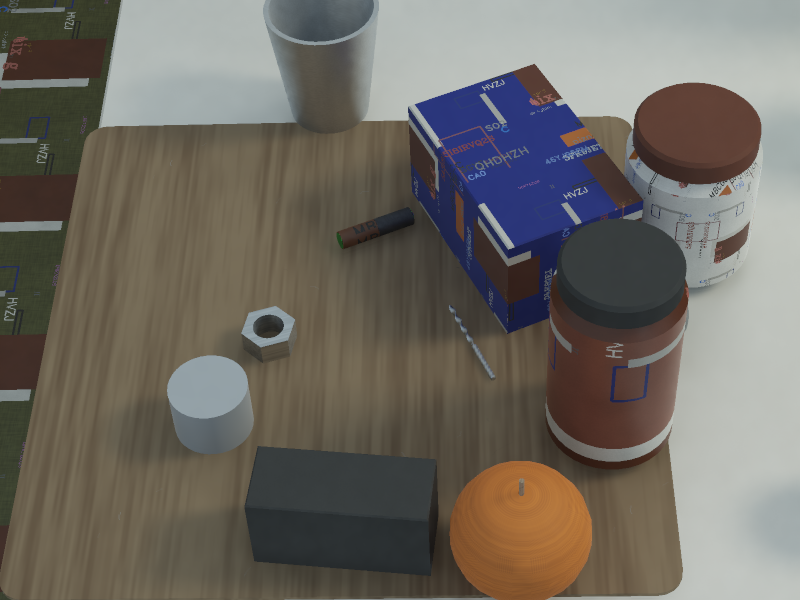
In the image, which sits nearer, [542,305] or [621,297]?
[621,297]

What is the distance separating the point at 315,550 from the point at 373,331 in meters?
0.152

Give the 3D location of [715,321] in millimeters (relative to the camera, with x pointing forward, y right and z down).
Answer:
(922, 169, 12)

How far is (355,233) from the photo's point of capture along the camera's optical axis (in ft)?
3.149

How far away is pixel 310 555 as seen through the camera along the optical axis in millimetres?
818

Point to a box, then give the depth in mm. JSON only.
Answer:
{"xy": [512, 185], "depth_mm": 898}

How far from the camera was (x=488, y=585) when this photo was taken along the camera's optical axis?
2.557 ft

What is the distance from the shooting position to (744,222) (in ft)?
2.977

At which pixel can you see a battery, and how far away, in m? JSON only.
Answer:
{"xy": [375, 228], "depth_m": 0.963}

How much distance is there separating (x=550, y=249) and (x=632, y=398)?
0.109 m

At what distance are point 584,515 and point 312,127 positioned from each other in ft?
1.128

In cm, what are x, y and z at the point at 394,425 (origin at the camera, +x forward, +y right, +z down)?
(88.1, -0.3, 6.4)

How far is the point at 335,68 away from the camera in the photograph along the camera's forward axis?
38.70 inches

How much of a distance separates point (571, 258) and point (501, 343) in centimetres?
13.7

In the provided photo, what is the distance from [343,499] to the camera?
794 millimetres

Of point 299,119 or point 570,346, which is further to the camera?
point 299,119

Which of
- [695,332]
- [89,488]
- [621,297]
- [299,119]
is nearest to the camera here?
[621,297]

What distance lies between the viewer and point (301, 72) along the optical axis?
0.988 metres

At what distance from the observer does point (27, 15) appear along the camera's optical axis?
259.2 cm
